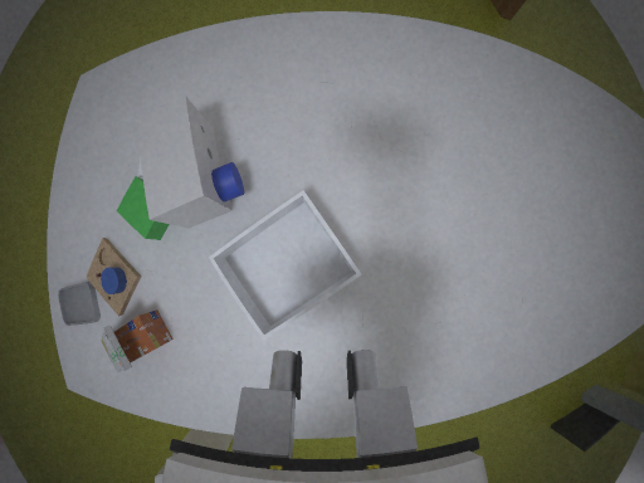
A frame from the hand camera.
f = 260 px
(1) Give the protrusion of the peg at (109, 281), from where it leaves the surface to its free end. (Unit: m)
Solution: 0.018 metres.
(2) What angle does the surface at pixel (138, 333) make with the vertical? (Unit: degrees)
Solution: 89°.
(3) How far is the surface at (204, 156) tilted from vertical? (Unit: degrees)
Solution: 1°.
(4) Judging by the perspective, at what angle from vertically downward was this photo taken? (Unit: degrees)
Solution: 3°.
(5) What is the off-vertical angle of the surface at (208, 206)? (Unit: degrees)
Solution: 0°.
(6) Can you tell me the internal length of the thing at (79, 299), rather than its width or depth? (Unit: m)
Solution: 0.094 metres.
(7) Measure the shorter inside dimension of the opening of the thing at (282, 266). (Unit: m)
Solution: 0.093 metres.
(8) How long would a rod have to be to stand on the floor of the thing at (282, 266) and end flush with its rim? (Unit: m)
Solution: 0.035 metres.
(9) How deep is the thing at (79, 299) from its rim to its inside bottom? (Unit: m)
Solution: 0.008 metres.
